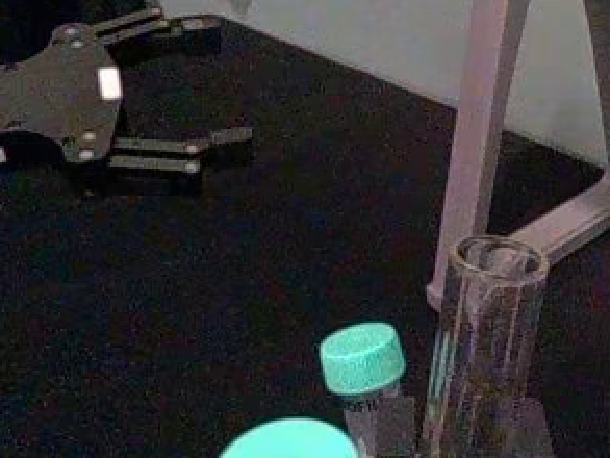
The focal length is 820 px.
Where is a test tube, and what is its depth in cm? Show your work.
Position in the image: (471, 390)
Edge pixels: (428, 406), (514, 421)
Size in the image = √((514 − 428)² + (421 − 406)²) = 87 px
Physical size ≈ 1.5 cm
Depth = focal length × physical size / size in the image = 820 × 1.5 / 87 = 14.1 cm
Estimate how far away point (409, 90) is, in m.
0.67
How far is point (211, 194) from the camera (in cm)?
53.8
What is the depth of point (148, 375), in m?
0.39
